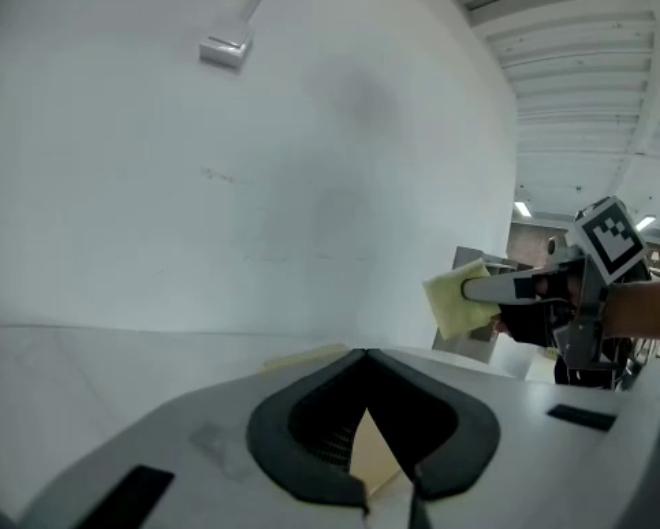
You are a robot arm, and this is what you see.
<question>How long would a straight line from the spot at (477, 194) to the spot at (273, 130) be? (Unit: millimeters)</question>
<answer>About 1024 mm</answer>
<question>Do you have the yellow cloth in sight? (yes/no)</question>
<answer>Yes</answer>
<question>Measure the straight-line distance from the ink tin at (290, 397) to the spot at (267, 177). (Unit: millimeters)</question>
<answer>Not visible</answer>
